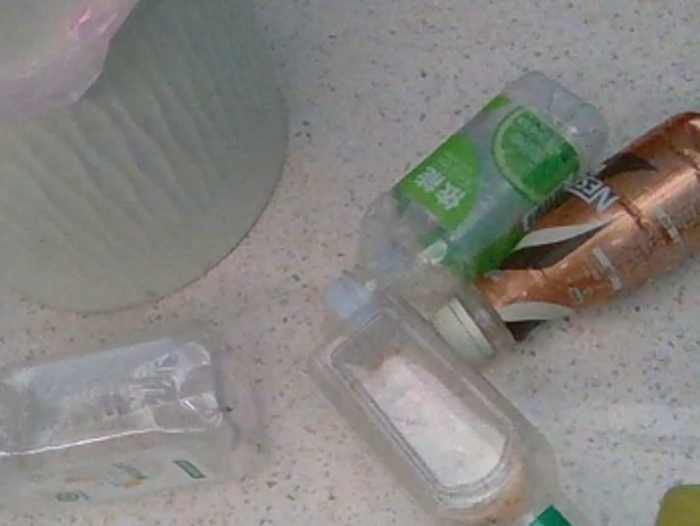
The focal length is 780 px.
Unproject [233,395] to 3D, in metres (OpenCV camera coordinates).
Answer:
(-0.053, 0.060, 0.350)

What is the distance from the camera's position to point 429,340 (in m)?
0.351

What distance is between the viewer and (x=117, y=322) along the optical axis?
0.447m

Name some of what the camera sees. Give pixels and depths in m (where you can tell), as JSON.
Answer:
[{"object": "clear bottle", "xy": [94, 419]}, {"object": "bin", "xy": [114, 151], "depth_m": 0.321}]

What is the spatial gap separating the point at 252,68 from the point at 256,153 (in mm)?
49

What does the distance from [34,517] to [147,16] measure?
27.5cm

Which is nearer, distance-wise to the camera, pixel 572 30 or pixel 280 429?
pixel 280 429

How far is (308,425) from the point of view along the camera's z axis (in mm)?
401

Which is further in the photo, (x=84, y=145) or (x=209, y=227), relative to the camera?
(x=209, y=227)

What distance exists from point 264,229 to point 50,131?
184 mm

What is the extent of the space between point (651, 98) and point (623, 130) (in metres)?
0.025

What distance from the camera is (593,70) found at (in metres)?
0.463

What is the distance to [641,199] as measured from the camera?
35.9cm

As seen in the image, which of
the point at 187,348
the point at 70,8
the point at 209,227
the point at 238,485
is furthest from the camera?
the point at 209,227

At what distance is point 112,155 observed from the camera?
0.322 m

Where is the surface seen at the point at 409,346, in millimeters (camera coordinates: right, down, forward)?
(25, 36, 350)

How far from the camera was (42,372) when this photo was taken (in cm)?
34.0

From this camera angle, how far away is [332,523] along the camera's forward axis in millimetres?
378
